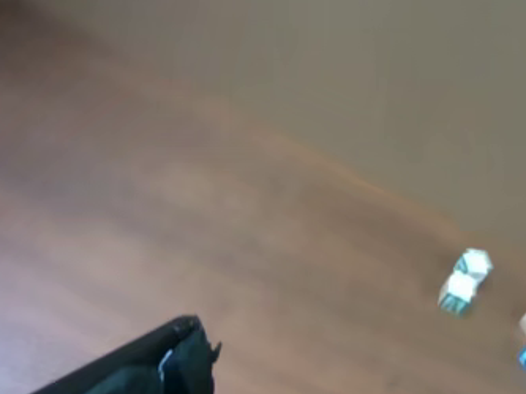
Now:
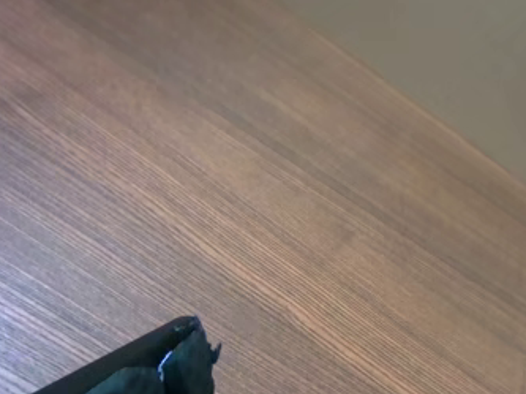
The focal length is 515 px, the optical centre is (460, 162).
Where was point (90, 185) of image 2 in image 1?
out of view
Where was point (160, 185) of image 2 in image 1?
[58, 304]
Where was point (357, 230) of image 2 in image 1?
[239, 296]
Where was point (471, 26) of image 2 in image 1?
[339, 76]
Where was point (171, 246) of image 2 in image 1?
[71, 356]
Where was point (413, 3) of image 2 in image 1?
[285, 61]
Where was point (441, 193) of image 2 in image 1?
[323, 237]
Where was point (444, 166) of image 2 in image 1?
[329, 207]
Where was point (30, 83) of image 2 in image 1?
out of view
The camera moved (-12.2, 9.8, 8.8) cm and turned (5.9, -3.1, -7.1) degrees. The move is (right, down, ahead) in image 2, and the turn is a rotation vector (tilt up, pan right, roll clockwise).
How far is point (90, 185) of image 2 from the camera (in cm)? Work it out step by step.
Match in image 1: out of view, so can't triangulate
Depth by eye ~ 28.7 cm
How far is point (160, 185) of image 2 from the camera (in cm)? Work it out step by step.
Match in image 1: (58, 304)
Lens distortion: too large to triangulate
Depth by eye ~ 31.4 cm
